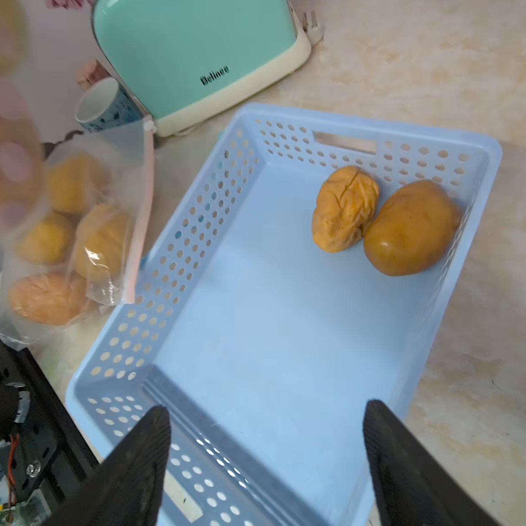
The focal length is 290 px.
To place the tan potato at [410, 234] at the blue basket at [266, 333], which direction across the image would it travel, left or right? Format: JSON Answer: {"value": "left"}
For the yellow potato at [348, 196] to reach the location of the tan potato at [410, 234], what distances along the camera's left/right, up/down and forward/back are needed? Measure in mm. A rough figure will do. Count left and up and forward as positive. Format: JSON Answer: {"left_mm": -41, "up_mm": -36, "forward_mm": -36}
